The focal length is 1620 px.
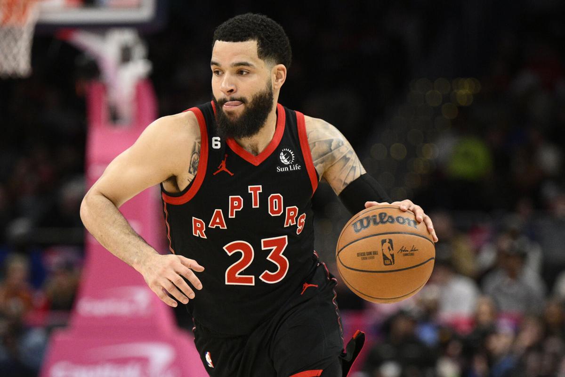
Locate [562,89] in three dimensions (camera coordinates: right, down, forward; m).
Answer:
(4.33, -1.53, 25.09)

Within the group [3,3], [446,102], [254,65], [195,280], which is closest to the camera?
[195,280]

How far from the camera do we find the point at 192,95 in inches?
1109

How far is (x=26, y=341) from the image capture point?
17.4 meters

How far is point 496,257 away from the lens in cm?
1927

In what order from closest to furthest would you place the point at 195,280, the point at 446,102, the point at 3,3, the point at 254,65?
the point at 195,280 → the point at 254,65 → the point at 3,3 → the point at 446,102

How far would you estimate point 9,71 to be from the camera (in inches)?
648

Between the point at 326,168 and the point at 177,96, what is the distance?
20.4m

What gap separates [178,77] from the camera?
29.4 metres

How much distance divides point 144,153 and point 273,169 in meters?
0.84

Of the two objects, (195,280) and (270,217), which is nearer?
(195,280)

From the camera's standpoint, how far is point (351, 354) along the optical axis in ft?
26.1

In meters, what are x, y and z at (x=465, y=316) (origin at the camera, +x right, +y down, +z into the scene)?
(2.06, 1.44, 18.23)

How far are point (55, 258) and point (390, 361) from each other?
236 inches

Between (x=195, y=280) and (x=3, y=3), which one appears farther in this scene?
(x=3, y=3)

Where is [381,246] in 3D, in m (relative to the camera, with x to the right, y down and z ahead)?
(0.48, 0.28, 7.90)

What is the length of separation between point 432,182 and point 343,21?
8.21 metres

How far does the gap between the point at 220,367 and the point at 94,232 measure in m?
1.26

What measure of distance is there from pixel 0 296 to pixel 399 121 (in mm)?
10398

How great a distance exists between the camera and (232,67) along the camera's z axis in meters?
7.66

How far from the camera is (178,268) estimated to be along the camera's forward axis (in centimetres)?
641

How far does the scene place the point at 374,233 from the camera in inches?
312
